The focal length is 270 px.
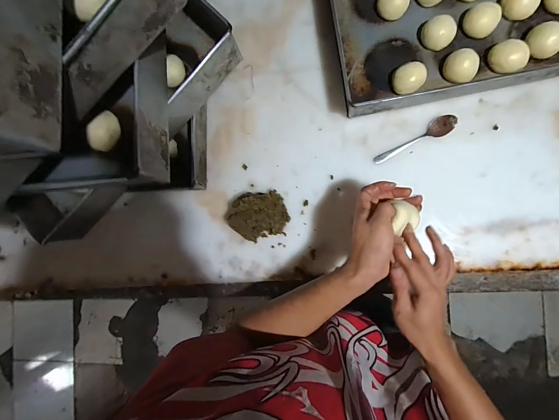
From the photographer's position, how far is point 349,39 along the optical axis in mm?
468

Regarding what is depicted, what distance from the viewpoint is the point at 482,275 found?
43.4 centimetres

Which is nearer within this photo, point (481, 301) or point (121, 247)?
point (121, 247)

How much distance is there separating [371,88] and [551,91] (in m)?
0.268

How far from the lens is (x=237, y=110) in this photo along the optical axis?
49.1cm

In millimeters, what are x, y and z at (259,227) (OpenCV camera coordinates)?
(-32, 30, 443)

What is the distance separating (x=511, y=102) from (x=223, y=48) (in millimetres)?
450

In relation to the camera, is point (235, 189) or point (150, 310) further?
point (150, 310)

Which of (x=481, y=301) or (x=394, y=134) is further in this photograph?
(x=481, y=301)

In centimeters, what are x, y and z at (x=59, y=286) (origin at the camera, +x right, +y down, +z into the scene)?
(-44.7, 15.6, 54.8)

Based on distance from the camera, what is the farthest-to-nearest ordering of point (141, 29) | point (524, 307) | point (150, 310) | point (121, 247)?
1. point (150, 310)
2. point (524, 307)
3. point (121, 247)
4. point (141, 29)

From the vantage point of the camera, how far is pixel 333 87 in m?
0.466

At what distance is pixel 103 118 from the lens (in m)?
0.344

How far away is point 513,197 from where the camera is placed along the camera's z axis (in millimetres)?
416

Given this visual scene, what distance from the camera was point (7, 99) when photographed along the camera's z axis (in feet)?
0.604

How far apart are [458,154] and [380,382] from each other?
1.161ft

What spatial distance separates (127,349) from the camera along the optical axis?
148.2 cm

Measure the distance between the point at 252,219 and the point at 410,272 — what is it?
236 mm

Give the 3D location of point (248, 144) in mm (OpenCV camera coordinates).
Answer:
(-56, -120, 493)

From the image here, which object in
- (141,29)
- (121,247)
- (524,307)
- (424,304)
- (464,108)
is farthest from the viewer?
(524,307)

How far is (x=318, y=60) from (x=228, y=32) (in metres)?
0.180

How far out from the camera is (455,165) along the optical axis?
43.1 cm

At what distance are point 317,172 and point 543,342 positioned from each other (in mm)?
1461
